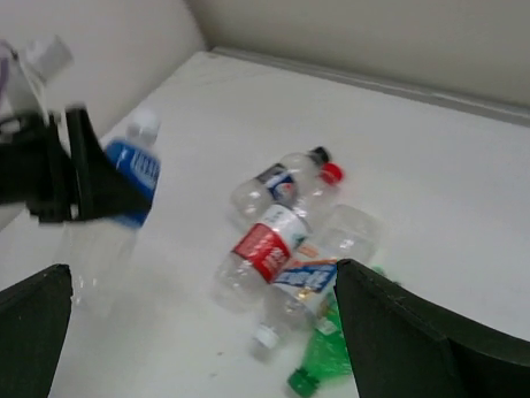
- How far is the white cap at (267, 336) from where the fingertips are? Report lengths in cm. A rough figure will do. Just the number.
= 38
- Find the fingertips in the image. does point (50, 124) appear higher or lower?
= higher
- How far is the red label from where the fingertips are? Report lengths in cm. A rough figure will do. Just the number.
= 41
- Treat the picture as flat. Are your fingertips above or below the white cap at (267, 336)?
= above
